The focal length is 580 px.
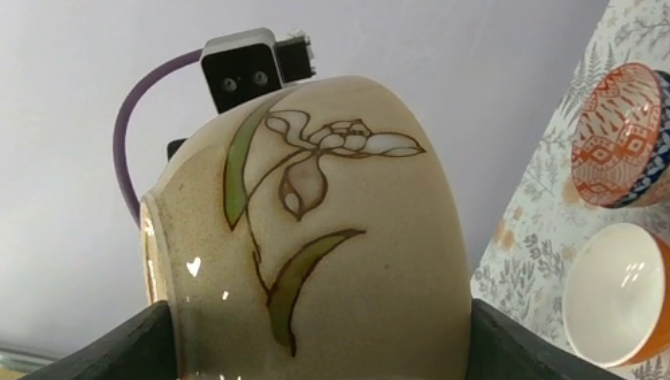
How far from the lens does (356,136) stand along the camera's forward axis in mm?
135

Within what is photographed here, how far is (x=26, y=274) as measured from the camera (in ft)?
2.824

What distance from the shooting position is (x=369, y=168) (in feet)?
0.430

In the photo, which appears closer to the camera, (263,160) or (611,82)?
(263,160)

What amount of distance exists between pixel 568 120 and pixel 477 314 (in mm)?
637

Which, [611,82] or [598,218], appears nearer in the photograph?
[611,82]

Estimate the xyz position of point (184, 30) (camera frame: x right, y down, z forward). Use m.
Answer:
(-0.185, -0.195, 0.724)

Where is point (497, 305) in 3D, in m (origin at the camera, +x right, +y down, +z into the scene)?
(0.211, 0.151, 0.749)

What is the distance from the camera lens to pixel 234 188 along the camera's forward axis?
0.132m

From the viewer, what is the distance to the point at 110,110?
0.761 meters

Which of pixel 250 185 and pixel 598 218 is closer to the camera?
pixel 250 185

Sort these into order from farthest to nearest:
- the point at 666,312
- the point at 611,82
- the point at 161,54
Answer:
the point at 161,54
the point at 611,82
the point at 666,312

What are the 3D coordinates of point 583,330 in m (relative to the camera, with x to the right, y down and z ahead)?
(0.217, 0.124, 0.503)

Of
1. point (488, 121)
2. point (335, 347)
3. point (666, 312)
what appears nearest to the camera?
point (335, 347)

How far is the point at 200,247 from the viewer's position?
13.0cm

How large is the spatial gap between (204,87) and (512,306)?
475 millimetres

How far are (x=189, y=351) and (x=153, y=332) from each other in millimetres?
20

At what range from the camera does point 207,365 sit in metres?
0.130

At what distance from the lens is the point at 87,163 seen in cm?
79.0

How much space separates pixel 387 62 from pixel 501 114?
0.173m

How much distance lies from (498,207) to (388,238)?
76.4 cm

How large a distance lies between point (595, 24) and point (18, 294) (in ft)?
2.974

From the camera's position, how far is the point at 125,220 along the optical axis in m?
0.830
